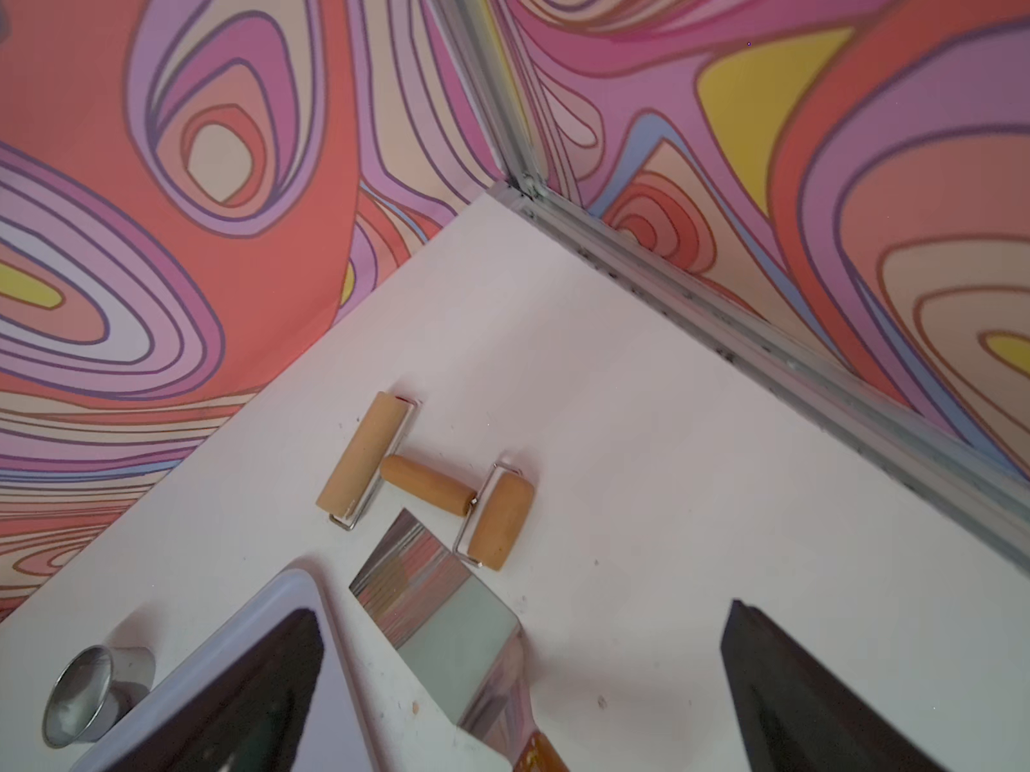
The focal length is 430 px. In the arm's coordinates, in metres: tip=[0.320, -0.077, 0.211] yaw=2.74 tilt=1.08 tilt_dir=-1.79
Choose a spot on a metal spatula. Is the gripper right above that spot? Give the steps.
Metal spatula: at (446, 602)
Where the gripper would land: (642, 674)
Gap right in the image ≈ -0.136 m
Gap up in the image ≈ 0.042 m
Image right, in the arm's axes = (cos(yaw), sin(yaw)) = (cos(2.74), sin(2.74)) = (-0.920, 0.391)
Image up, in the arm's axes = (-sin(yaw), cos(yaw)) = (-0.391, -0.920)
Move = gap right * image right + gap up * image up = -0.136 * (-0.920, 0.391) + 0.042 * (-0.391, -0.920) = (0.109, -0.092) m
Goal = tip + move = (0.320, -0.077) + (0.109, -0.092) = (0.429, -0.169) m
Distance to move = sqrt(0.109^2 + (-0.092)^2) = 0.143 m
Lined up (within 0.02 m)? 0.143 >= 0.02, so no
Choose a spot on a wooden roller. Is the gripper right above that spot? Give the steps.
Wooden roller: at (426, 491)
Where the gripper would land: (642, 674)
Gap right in the image ≈ -0.151 m
Gap up in the image ≈ 0.116 m
Image right, in the arm's axes = (cos(yaw), sin(yaw)) = (cos(2.74), sin(2.74)) = (-0.920, 0.391)
Image up, in the arm's axes = (-sin(yaw), cos(yaw)) = (-0.391, -0.920)
Move = gap right * image right + gap up * image up = -0.151 * (-0.920, 0.391) + 0.116 * (-0.391, -0.920) = (0.094, -0.166) m
Goal = tip + move = (0.320, -0.077) + (0.094, -0.166) = (0.414, -0.243) m
Distance to move = sqrt(0.094^2 + (-0.166)^2) = 0.191 m
Lined up (within 0.02 m)? 0.191 >= 0.02, so no
